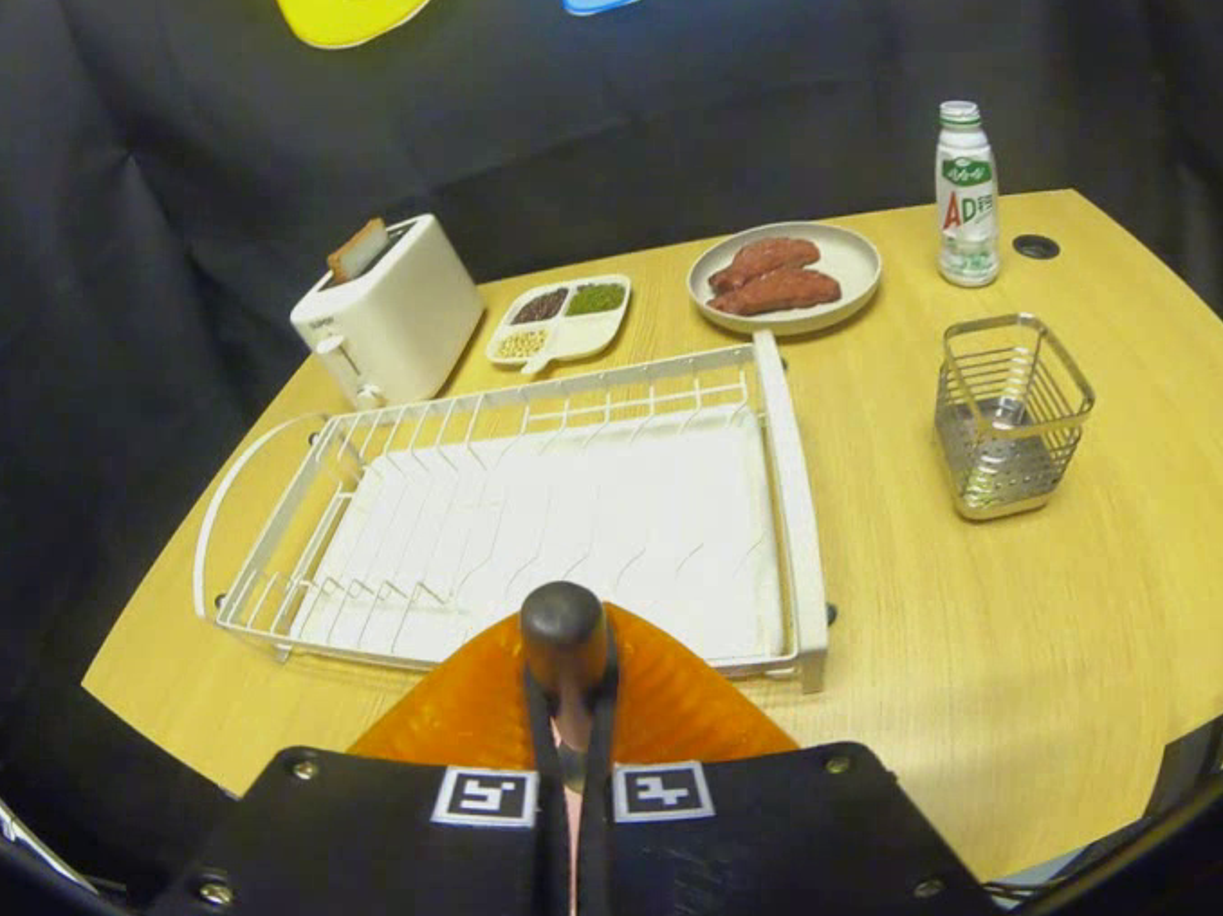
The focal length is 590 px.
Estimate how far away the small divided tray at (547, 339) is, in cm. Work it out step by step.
Real size ~ 16.6 cm
Edges: (486, 345), (631, 300)
Size in the image = sqrt((631 - 486)**2 + (345 - 300)**2) = 152 px
Depth = focal length * real size / size in the image = 590 * 16.6 / 152 = 64.4 cm
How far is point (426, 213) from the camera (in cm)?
77.6
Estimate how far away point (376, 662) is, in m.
0.331
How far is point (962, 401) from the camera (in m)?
0.278
